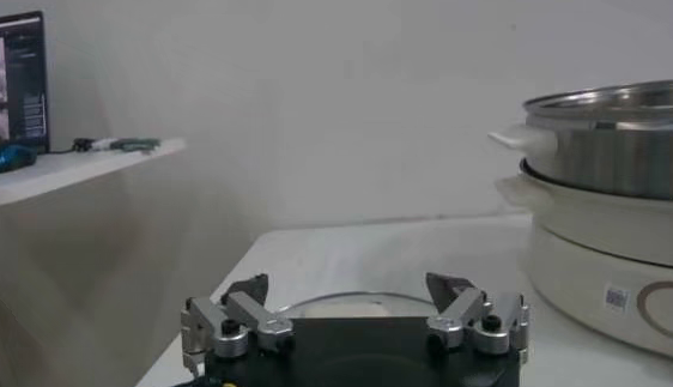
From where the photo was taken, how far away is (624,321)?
35.0 centimetres

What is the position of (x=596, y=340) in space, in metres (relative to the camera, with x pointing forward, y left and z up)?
(0.376, -0.247, -0.139)

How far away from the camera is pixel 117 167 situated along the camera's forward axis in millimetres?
505

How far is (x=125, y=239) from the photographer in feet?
2.826

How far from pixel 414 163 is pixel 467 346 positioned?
59.5cm

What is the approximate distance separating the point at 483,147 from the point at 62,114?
2.782 feet

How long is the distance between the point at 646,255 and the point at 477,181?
1.324 ft

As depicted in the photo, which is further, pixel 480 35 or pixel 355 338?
pixel 480 35

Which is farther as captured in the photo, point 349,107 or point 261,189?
point 261,189

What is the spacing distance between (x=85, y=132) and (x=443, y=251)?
75.1cm

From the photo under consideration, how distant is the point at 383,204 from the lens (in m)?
0.762

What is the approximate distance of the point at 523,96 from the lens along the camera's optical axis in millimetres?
680

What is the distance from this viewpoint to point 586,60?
0.653 m

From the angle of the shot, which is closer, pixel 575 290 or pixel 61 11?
pixel 575 290

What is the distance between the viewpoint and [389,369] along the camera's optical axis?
145mm

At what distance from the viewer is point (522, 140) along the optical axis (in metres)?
0.386

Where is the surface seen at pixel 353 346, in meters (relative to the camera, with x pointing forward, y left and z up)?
(0.161, -0.007, -0.062)

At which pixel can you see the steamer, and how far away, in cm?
(624,144), 31.7 cm
